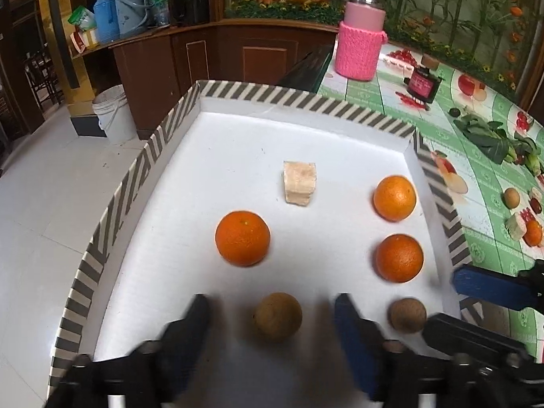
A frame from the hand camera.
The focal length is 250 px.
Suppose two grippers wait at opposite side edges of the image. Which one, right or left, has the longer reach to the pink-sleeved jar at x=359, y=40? left
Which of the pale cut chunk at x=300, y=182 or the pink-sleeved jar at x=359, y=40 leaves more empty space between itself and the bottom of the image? the pink-sleeved jar
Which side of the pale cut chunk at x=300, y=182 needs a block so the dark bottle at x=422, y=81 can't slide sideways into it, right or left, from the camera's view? right
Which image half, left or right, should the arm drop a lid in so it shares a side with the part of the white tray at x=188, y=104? left
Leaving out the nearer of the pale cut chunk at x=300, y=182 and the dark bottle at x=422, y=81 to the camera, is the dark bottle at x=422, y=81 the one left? yes
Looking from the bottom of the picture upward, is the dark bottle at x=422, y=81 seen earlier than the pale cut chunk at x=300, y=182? no
